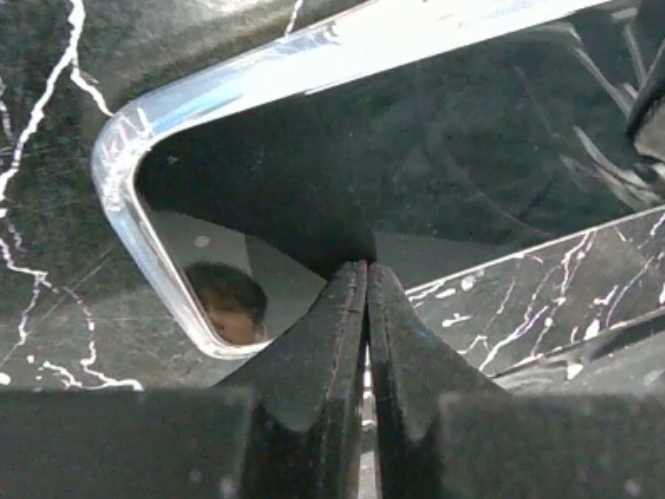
Work out how far the point at 411,241 is from the camera's viewpoint.
1: 73 millimetres
2: 156 millimetres
3: 335 millimetres
2
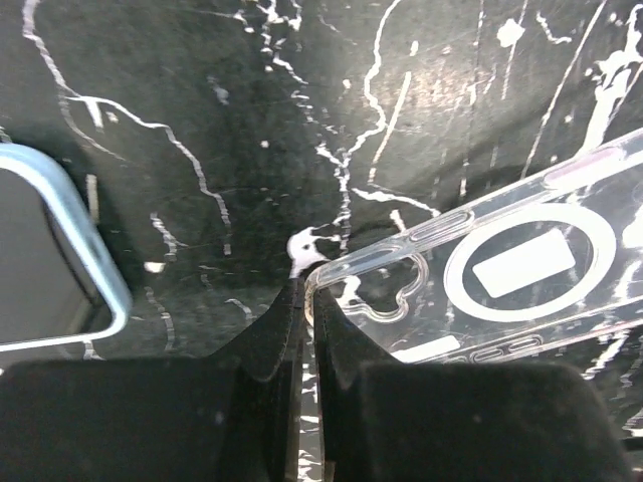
Work out how far the point at 44,327 is from the camera's viewpoint.
1: 216 millimetres
2: 144 millimetres
2
